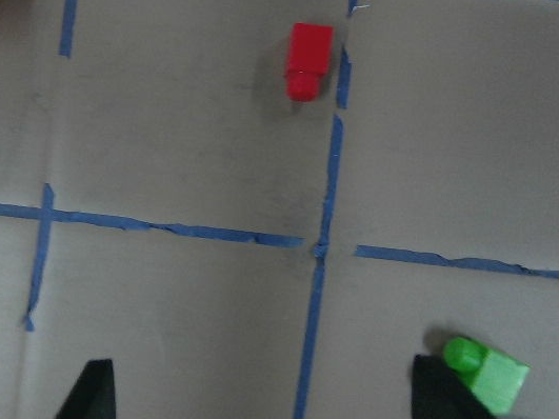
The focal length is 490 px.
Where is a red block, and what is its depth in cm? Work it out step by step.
Position in the image: (310, 39)
Edges: (303, 102), (313, 24)
Size in the image = √((313 − 303)² + (102 − 24)²) = 79 px
Physical size ≈ 6.0 cm
Distance from the camera = focal length × physical size ÷ size in the image = 490 × 6.0 ÷ 79 = 37.2 cm
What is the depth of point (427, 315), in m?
0.43
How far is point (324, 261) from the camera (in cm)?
42.4
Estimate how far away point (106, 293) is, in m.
0.42
